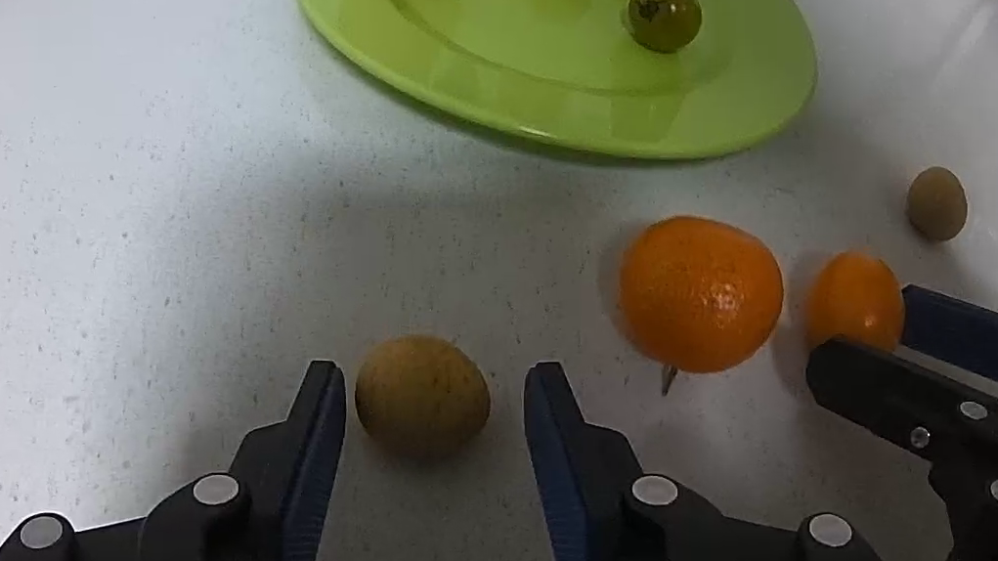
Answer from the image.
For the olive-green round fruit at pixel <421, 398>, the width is 0.027 metres.
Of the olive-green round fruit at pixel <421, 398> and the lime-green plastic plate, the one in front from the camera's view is the olive-green round fruit.
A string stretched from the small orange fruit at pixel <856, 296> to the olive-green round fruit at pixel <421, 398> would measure 0.114 metres.
